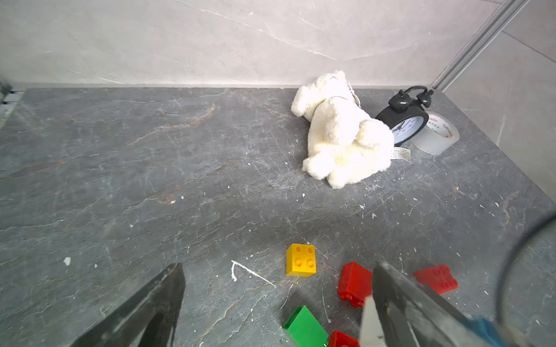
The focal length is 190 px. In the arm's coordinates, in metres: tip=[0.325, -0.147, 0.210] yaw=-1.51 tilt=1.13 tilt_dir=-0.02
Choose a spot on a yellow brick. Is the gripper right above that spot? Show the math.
Yellow brick: pixel (300, 256)
Spot straight below the gripper: (250, 307)
Offset right in the image ≈ 0.058 m
Offset up in the image ≈ 0.051 m
Image right, in the arm's axes = (cos(yaw), sin(yaw)) = (cos(-1.51), sin(-1.51)) = (0.061, -0.998)
Image up, in the arm's axes = (-sin(yaw), cos(yaw)) = (0.998, 0.061)
Move = offset right × image right + offset up × image up = 0.058 × (0.061, -0.998) + 0.051 × (0.998, 0.061) = (0.054, -0.055) m
Target = tip + move = (0.325, -0.147) + (0.054, -0.055) = (0.379, -0.202) m
Length of the move = √(0.054² + (-0.055)²) = 0.077 m
Lined up (within 0.02 m)? 0.077 ≥ 0.02, so no
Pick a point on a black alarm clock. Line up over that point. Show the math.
Black alarm clock: pixel (404, 116)
Spot straight below the gripper: (250, 307)
Offset right in the image ≈ 0.274 m
Offset up in the image ≈ 0.291 m
Image right, in the arm's axes = (cos(yaw), sin(yaw)) = (cos(-1.51), sin(-1.51)) = (0.061, -0.998)
Image up, in the arm's axes = (-sin(yaw), cos(yaw)) = (0.998, 0.061)
Move = offset right × image right + offset up × image up = 0.274 × (0.061, -0.998) + 0.291 × (0.998, 0.061) = (0.307, -0.256) m
Target = tip + move = (0.325, -0.147) + (0.307, -0.256) = (0.632, -0.403) m
Length of the move = √(0.307² + (-0.256)²) = 0.400 m
Already lined up (within 0.02 m)? 0.400 ≥ 0.02, so no
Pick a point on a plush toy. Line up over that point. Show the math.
Plush toy: pixel (350, 142)
Spot straight below the gripper: (250, 307)
Offset right in the image ≈ 0.131 m
Offset up in the image ≈ 0.191 m
Image right, in the arm's axes = (cos(yaw), sin(yaw)) = (cos(-1.51), sin(-1.51)) = (0.061, -0.998)
Image up, in the arm's axes = (-sin(yaw), cos(yaw)) = (0.998, 0.061)
Move = offset right × image right + offset up × image up = 0.131 × (0.061, -0.998) + 0.191 × (0.998, 0.061) = (0.199, -0.119) m
Target = tip + move = (0.325, -0.147) + (0.199, -0.119) = (0.524, -0.266) m
Length of the move = √(0.199² + (-0.119)²) = 0.232 m
Already lined up (within 0.02 m)? 0.232 ≥ 0.02, so no
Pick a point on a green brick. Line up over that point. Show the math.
Green brick: pixel (304, 328)
Spot straight below the gripper: (250, 307)
Offset right in the image ≈ 0.061 m
Offset up in the image ≈ -0.020 m
Image right, in the arm's axes = (cos(yaw), sin(yaw)) = (cos(-1.51), sin(-1.51)) = (0.061, -0.998)
Image up, in the arm's axes = (-sin(yaw), cos(yaw)) = (0.998, 0.061)
Move = offset right × image right + offset up × image up = 0.061 × (0.061, -0.998) + (-0.020) × (0.998, 0.061) = (-0.016, -0.062) m
Target = tip + move = (0.325, -0.147) + (-0.016, -0.062) = (0.309, -0.209) m
Length of the move = √((-0.016)² + (-0.062)²) = 0.064 m
Already lined up (within 0.02 m)? 0.064 ≥ 0.02, so no
